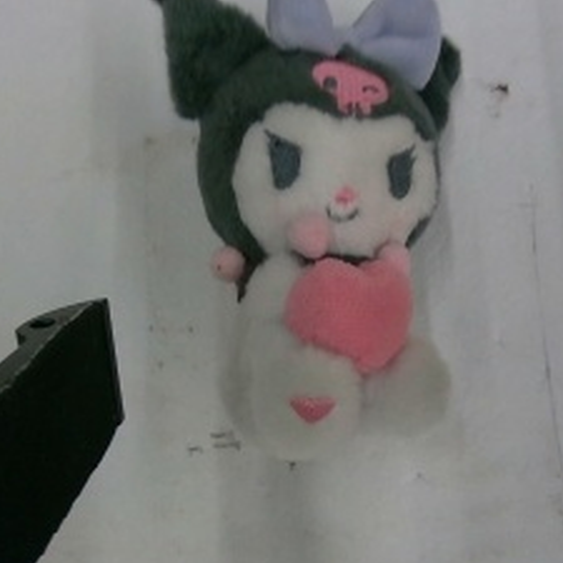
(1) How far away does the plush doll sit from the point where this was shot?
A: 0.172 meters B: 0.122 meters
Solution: B
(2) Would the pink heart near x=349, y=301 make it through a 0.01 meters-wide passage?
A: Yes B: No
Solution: B
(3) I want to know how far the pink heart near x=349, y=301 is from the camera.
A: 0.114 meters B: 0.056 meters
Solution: A
